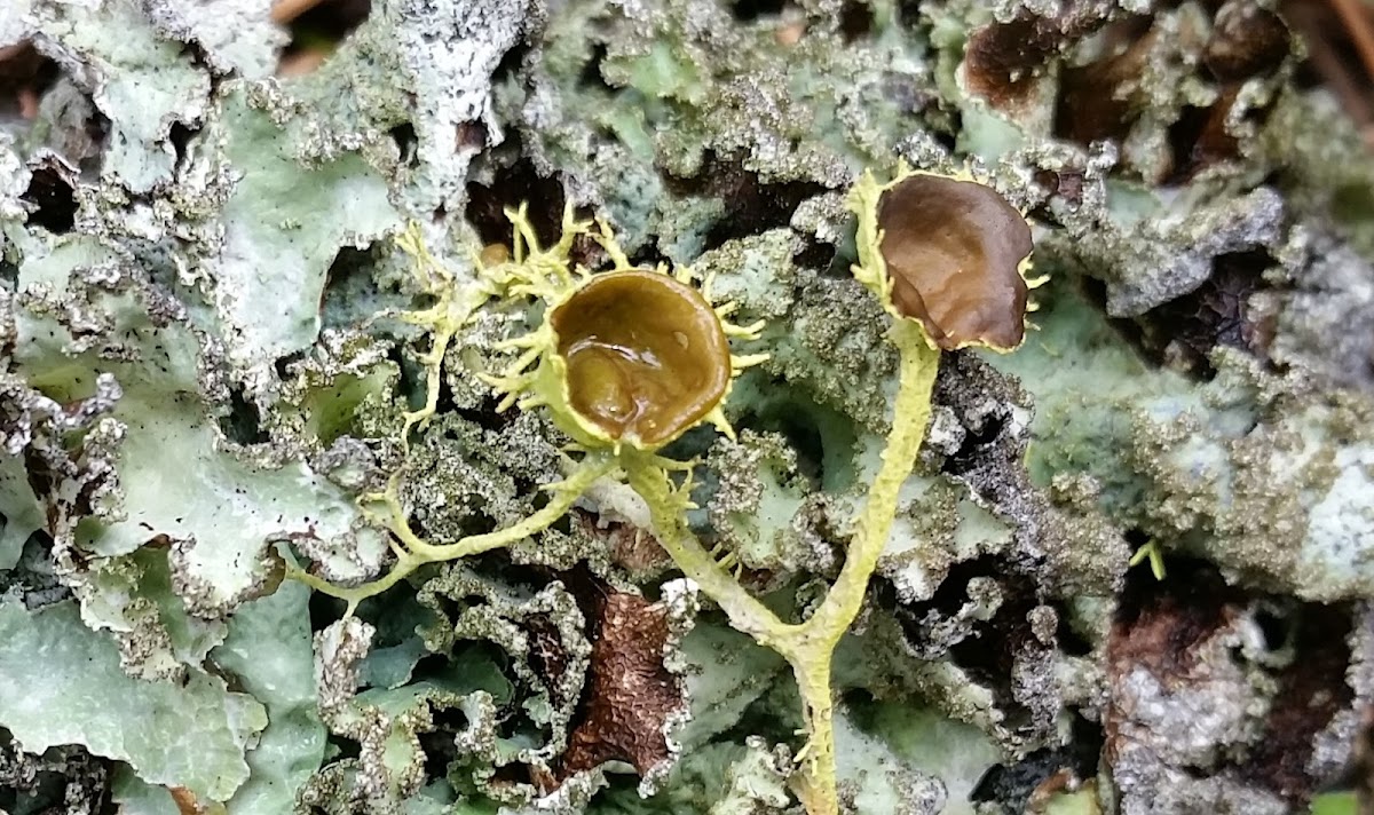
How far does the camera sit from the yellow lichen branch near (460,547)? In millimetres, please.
About 75 millimeters

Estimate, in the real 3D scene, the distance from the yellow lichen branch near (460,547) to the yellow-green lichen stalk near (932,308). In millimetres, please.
About 21 millimeters

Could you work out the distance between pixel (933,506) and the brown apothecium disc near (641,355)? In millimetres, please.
About 15 millimeters

